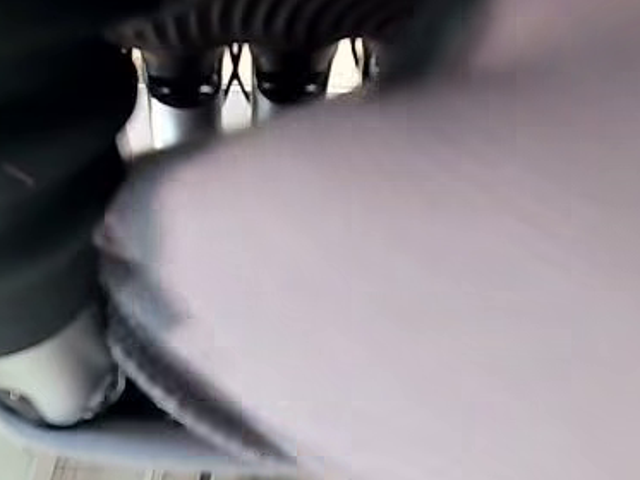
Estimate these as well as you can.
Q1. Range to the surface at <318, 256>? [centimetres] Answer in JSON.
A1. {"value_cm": 6.8}

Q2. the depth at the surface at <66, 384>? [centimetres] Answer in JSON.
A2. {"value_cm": 9.1}

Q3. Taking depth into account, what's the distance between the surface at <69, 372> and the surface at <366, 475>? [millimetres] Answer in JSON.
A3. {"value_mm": 54}

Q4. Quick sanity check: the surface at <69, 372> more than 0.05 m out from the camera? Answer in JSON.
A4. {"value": true}

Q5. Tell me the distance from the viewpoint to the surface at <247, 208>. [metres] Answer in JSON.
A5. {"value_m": 0.069}

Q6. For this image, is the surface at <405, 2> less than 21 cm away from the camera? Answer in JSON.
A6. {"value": true}

